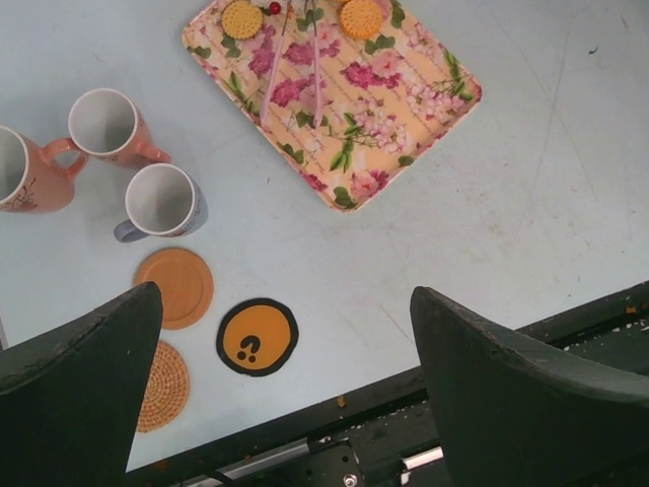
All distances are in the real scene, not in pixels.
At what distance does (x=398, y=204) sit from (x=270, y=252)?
0.15 meters

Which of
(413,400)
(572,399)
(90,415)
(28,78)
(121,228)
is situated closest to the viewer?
(572,399)

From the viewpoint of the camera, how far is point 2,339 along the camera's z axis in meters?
0.47

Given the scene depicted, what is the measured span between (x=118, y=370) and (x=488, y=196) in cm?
45.4

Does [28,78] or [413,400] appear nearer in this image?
[413,400]

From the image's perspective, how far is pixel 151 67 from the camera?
1.659ft

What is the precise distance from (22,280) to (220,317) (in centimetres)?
23.9

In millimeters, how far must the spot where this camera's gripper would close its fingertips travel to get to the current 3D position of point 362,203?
334

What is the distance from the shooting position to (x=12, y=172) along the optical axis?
44.3 centimetres

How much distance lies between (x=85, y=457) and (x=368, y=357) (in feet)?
1.31

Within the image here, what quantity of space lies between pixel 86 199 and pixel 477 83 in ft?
1.51

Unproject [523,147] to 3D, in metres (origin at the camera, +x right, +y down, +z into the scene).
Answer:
(0.217, -0.105, 0.497)

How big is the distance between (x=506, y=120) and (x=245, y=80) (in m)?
0.30

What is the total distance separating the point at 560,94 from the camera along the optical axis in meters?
0.50

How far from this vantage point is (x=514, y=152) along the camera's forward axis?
0.50m

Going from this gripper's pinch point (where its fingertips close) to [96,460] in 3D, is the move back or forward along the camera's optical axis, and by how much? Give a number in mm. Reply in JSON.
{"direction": "back", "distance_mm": 52}

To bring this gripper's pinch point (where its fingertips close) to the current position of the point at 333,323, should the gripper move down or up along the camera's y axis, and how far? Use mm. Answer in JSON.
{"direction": "down", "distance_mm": 68}

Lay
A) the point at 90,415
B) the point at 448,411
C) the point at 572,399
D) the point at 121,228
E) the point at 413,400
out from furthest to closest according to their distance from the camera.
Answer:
the point at 413,400
the point at 121,228
the point at 448,411
the point at 90,415
the point at 572,399

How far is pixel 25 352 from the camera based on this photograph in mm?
84

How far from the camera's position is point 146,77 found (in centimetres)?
50.4

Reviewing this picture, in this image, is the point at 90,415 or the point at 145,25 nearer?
the point at 90,415

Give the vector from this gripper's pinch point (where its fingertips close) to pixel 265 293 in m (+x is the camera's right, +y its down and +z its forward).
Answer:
(-0.052, 0.037, 0.329)

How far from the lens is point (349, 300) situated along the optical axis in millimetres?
477

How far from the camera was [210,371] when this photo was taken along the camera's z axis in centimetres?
46.7

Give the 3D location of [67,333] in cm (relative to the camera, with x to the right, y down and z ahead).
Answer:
(-5.9, 2.0, 9.4)

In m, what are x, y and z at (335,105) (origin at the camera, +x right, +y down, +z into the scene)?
(0.011, -0.157, 0.496)

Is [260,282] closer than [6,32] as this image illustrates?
Yes
